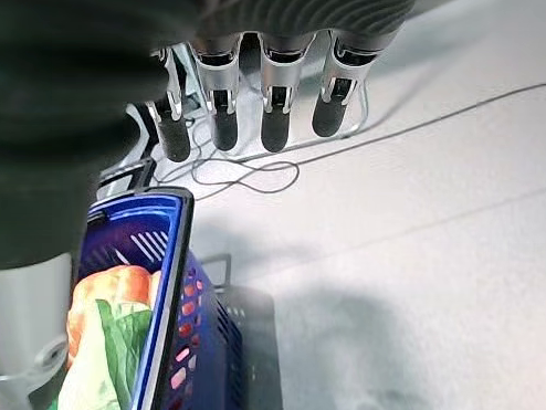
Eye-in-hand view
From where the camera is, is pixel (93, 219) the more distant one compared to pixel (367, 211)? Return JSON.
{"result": false}
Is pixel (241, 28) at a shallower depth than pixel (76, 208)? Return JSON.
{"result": false}
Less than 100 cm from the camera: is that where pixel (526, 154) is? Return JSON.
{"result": true}
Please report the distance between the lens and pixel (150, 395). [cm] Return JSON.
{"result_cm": 24.0}
